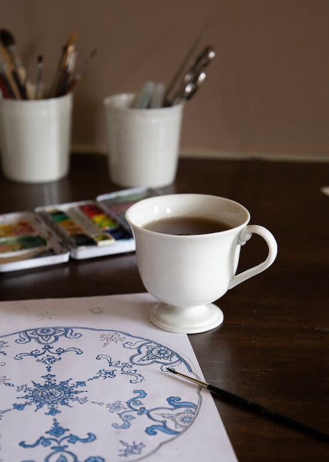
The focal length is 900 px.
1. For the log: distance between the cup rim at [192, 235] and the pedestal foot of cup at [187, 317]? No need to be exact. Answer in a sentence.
As the crow flies, the cup rim at [192, 235] to the pedestal foot of cup at [187, 317] is 69 mm.
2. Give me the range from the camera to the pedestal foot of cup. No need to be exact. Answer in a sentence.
The camera sees the pedestal foot of cup at a depth of 648 mm.
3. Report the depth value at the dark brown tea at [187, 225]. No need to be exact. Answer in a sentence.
From where the picture was taken, the dark brown tea at [187, 225] is about 658 mm away.
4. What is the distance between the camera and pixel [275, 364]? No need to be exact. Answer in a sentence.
The estimated depth of pixel [275, 364] from the camera is 608 mm.
